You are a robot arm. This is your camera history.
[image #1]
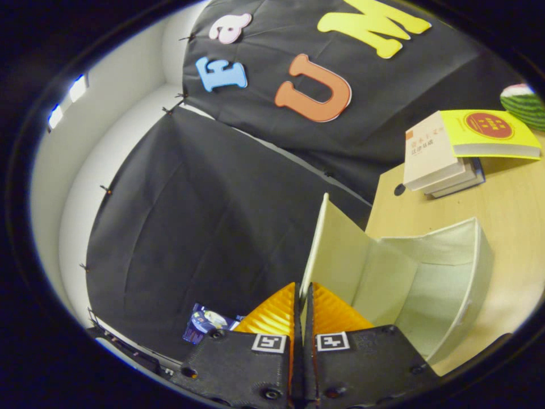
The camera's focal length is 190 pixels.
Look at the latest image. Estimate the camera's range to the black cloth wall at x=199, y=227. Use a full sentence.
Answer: The distance from the camera to the black cloth wall at x=199, y=227 is 909 mm.
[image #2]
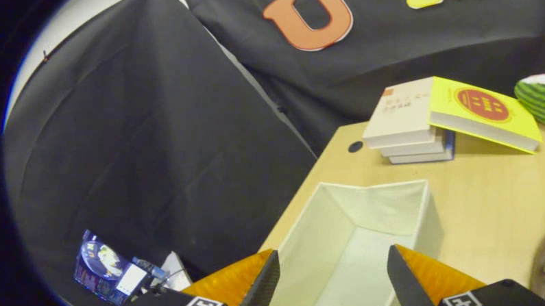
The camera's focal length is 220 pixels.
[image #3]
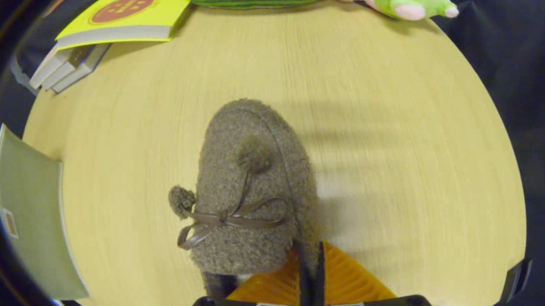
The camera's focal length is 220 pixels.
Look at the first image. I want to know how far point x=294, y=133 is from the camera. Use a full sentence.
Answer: The distance between the lens and point x=294, y=133 is 871 mm.
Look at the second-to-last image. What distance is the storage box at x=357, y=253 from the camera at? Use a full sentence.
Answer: From where the picture was taken, the storage box at x=357, y=253 is about 383 mm away.
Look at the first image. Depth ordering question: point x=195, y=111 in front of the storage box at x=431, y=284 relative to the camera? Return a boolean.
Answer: false
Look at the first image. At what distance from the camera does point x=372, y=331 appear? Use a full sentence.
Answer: Along the camera's viewing axis, point x=372, y=331 is 56 mm out.
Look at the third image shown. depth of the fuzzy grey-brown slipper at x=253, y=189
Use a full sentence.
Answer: The fuzzy grey-brown slipper at x=253, y=189 lies at roughly 118 mm from the camera.
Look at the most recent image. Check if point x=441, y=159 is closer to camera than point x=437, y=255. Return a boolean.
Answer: false
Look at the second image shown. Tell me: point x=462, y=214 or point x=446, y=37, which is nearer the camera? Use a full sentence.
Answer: Between point x=462, y=214 and point x=446, y=37, the one more in the foreground is point x=462, y=214.
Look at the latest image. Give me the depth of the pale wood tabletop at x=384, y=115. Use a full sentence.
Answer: The pale wood tabletop at x=384, y=115 has a depth from the camera of 225 mm.
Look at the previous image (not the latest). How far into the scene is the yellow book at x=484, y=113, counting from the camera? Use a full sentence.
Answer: The yellow book at x=484, y=113 has a depth from the camera of 292 mm.
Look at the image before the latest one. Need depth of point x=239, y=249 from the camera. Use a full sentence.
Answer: The z-distance from the camera to point x=239, y=249 is 967 mm.
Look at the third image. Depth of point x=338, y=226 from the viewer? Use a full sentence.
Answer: The camera sees point x=338, y=226 at a depth of 194 mm.
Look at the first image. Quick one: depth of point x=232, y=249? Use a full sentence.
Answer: The estimated depth of point x=232, y=249 from the camera is 910 mm.
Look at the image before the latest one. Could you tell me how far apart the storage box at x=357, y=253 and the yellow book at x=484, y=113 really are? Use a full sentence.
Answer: The distance of the storage box at x=357, y=253 from the yellow book at x=484, y=113 is about 429 mm.
